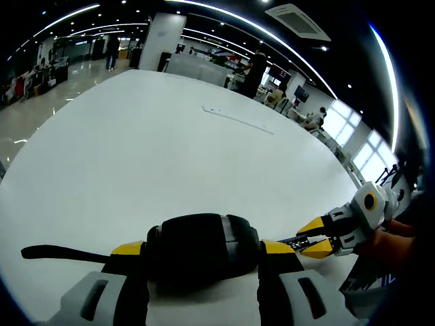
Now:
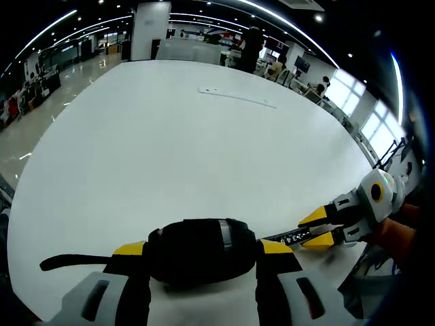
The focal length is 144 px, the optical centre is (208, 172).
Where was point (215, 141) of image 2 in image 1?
[217, 156]
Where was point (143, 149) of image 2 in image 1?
[150, 153]
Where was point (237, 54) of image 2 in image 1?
[240, 78]
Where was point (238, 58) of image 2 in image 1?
[240, 83]
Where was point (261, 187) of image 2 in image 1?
[257, 201]
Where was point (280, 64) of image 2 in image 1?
[280, 92]
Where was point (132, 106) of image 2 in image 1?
[141, 112]
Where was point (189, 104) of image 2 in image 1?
[195, 120]
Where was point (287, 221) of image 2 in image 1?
[283, 232]
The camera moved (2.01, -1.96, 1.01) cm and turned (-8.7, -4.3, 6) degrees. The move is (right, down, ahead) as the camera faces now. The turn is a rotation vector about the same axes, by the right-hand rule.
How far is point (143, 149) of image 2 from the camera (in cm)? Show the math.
In image 1: (150, 153)
Lens distortion: too large to triangulate
Estimated depth: about 21.4 cm
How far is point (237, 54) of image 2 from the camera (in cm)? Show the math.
In image 1: (240, 78)
Lens distortion: too large to triangulate
Estimated depth: about 252.5 cm
